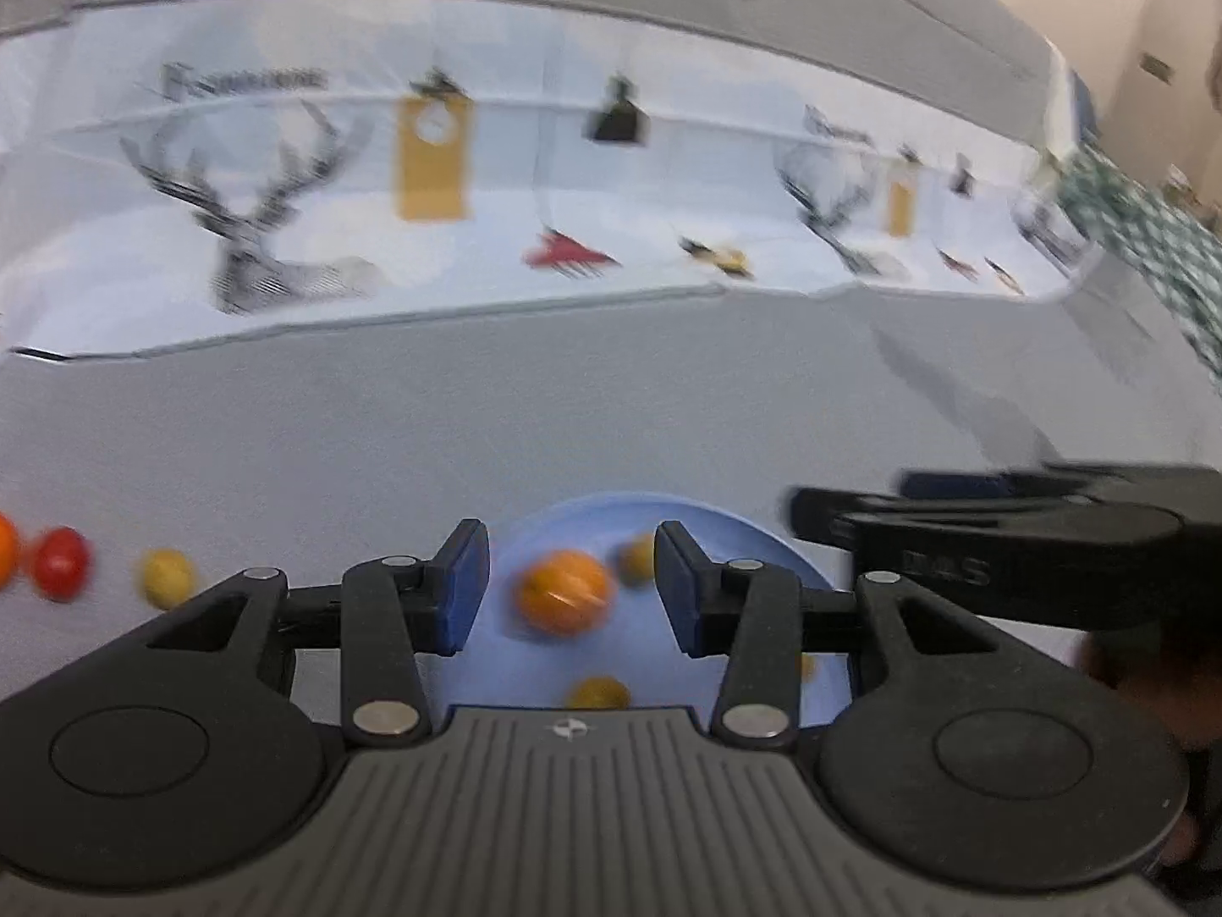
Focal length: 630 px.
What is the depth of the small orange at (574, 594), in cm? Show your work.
True size ≈ 3.9 cm
Endpoints: (521, 577), (609, 606)
Size in the image = √((609 - 521)² + (606 - 577)²) = 93 px
Distance = focal length · true size / size in the image = 630 · 3.9 / 93 = 26.4 cm
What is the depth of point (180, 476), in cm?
26.9
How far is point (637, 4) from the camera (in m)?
0.49
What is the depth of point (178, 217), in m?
0.40
